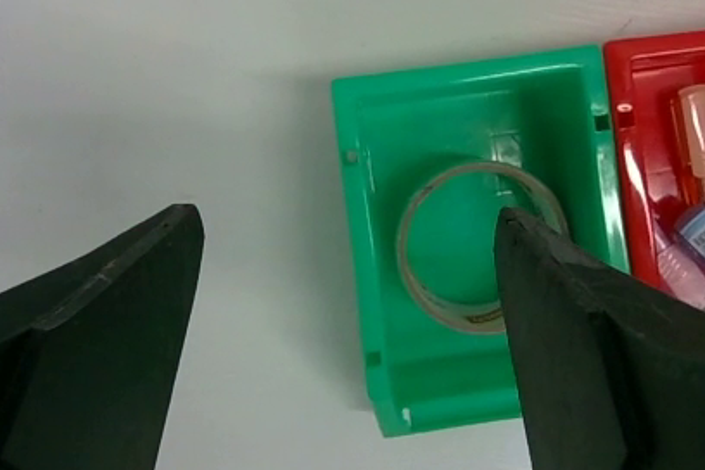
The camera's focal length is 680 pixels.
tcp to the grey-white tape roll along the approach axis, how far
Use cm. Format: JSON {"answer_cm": 6.6}
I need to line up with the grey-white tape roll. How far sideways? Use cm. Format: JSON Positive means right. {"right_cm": 6.2}
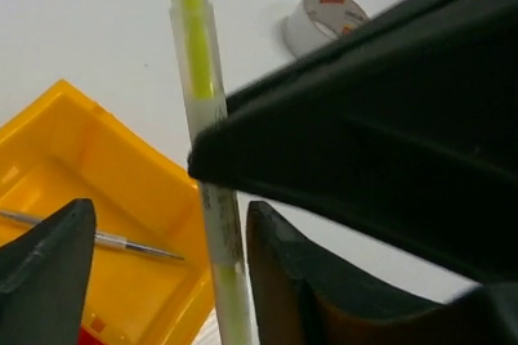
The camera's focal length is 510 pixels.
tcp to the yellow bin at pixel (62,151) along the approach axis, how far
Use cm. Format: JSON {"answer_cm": 16.0}
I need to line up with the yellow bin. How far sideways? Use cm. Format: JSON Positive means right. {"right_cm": -8.8}
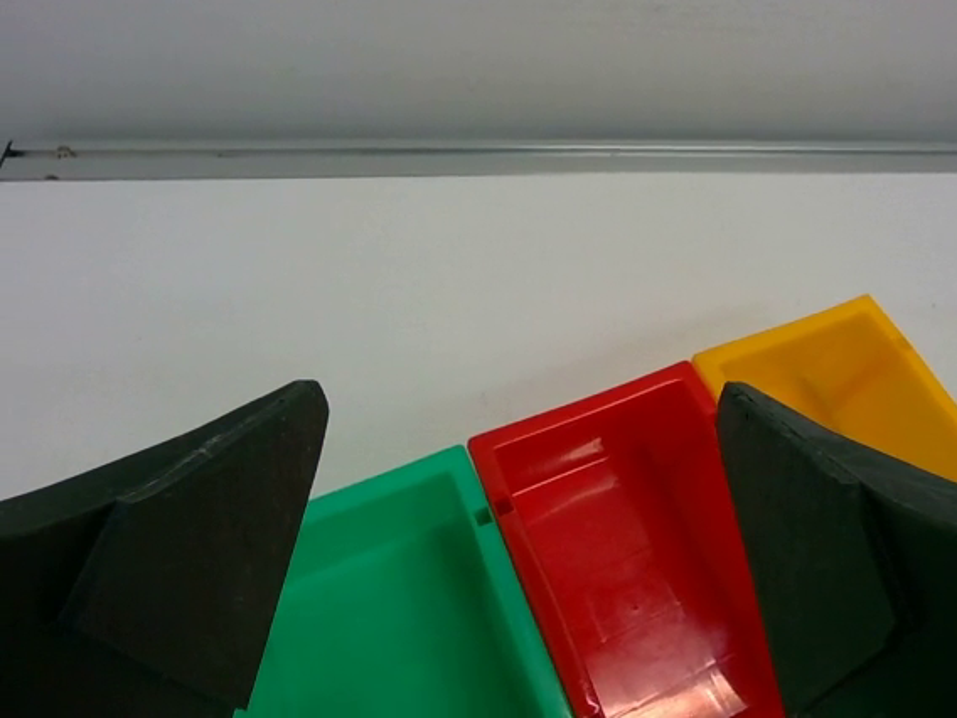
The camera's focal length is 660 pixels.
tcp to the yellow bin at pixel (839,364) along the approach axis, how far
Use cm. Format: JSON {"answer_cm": 14.2}
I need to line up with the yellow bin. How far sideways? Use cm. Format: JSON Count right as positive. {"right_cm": 18.0}
